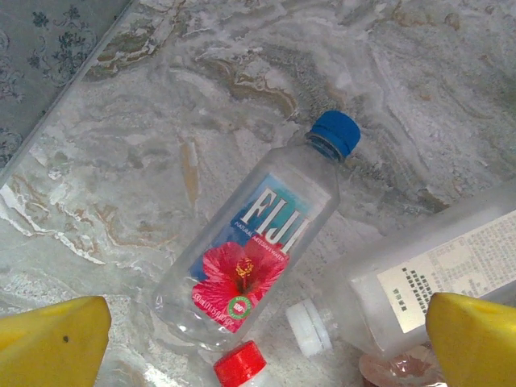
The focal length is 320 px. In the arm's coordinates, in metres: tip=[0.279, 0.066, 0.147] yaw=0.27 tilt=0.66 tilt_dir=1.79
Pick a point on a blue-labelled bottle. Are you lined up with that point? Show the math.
Blue-labelled bottle: pixel (210, 297)
Spot straight below the gripper: (261, 290)
Error right in the image ≈ -0.027 m
Error up in the image ≈ -0.004 m
Image right, in the arm's axes = (cos(yaw), sin(yaw)) = (cos(0.27), sin(0.27)) = (0.964, 0.267)
Image up, in the arm's axes = (-sin(yaw), cos(yaw)) = (-0.267, 0.964)
Move = error right × image right + error up × image up = -0.027 × (0.964, 0.267) + (-0.004) × (-0.267, 0.964) = (-0.025, -0.011) m
New position = tip + move = (0.279, 0.066) + (-0.025, -0.011) = (0.254, 0.055) m
Distance to move = √((-0.025)² + (-0.011)²) = 0.027 m
Lined up (within 0.02 m)? 0.027 ≥ 0.02, so no
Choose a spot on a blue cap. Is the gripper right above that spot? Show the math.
Blue cap: pixel (334, 126)
Spot straight below the gripper: (261, 290)
Error right in the image ≈ 0.046 m
Error up in the image ≈ 0.097 m
Image right, in the arm's axes = (cos(yaw), sin(yaw)) = (cos(0.27), sin(0.27)) = (0.964, 0.267)
Image up, in the arm's axes = (-sin(yaw), cos(yaw)) = (-0.267, 0.964)
Move = error right × image right + error up × image up = 0.046 × (0.964, 0.267) + 0.097 × (-0.267, 0.964) = (0.018, 0.106) m
New position = tip + move = (0.279, 0.066) + (0.018, 0.106) = (0.297, 0.172) m
Distance to move = √(0.018² + 0.106²) = 0.108 m
Lined up (within 0.02 m)? 0.108 ≥ 0.02, so no
